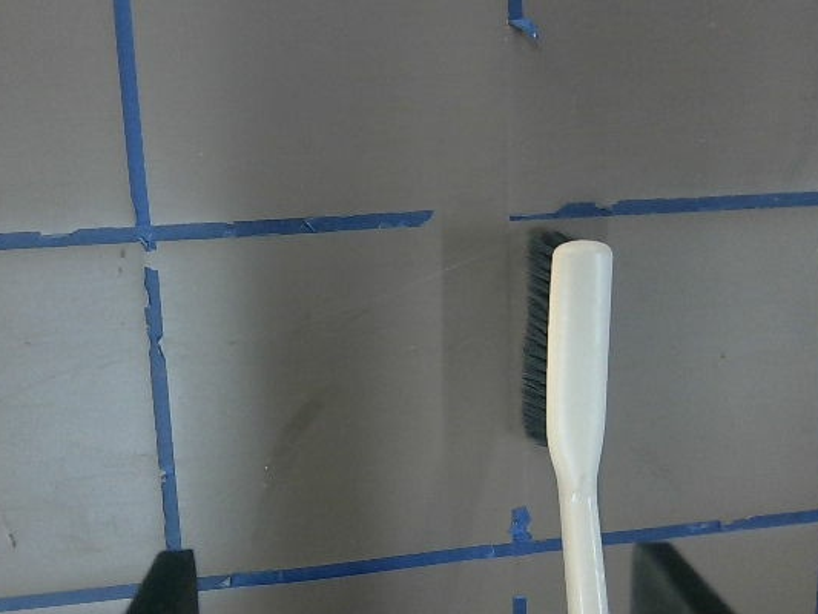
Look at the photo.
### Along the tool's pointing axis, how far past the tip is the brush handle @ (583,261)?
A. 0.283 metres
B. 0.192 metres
A. 0.283 metres

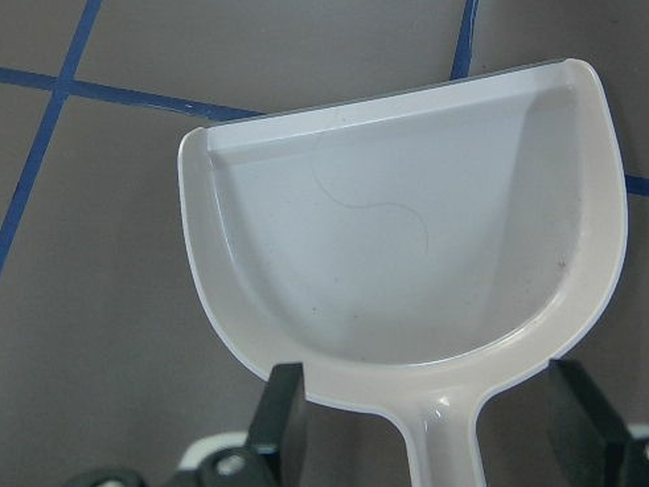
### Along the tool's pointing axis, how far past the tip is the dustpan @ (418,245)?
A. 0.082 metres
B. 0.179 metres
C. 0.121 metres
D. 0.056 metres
B. 0.179 metres

